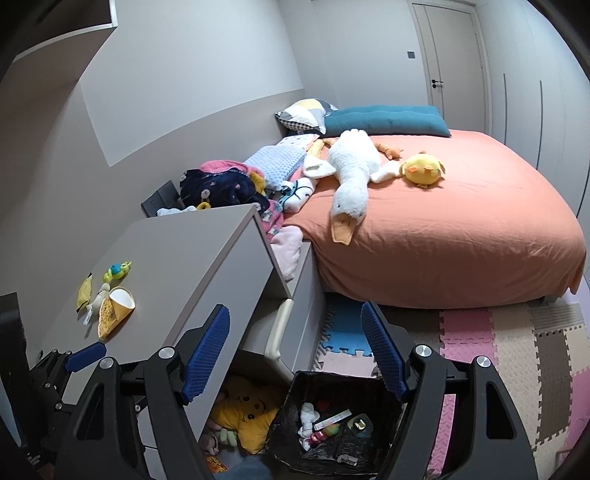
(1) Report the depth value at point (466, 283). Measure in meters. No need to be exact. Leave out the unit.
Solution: 0.73
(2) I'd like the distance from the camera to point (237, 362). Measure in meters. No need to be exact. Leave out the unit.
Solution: 0.66
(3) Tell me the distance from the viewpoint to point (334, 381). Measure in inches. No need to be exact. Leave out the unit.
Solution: 26
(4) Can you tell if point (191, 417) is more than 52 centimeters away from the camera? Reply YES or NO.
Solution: NO
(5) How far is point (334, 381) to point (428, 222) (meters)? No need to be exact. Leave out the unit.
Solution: 0.65
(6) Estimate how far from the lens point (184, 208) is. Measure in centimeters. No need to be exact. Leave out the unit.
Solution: 84
